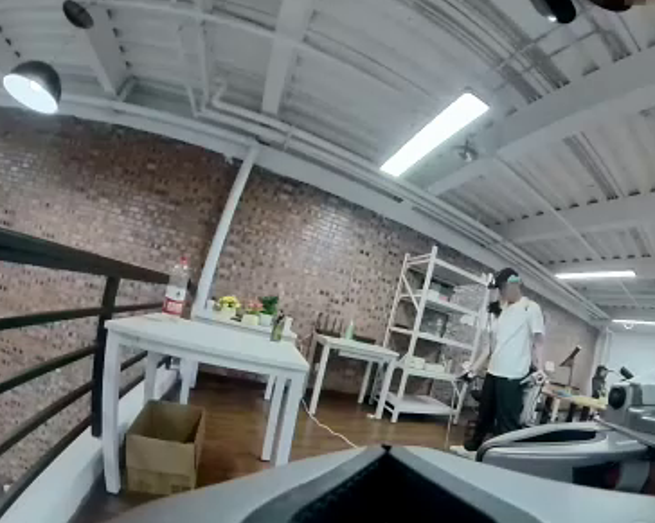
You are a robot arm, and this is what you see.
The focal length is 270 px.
[request] Where in the image do you see a white table, and how far from the camera (in feet)?
[reply] (207, 342), 3.3ft
[request] what's the real distance the spot at (367, 408) to the spot at (339, 374)
In feet, please.
[reply] ~1.7ft
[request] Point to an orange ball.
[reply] not in this picture
[request] What depth would a depth sensor at the camera report for the cardboard box (feet)?
[reply] ~2.9ft
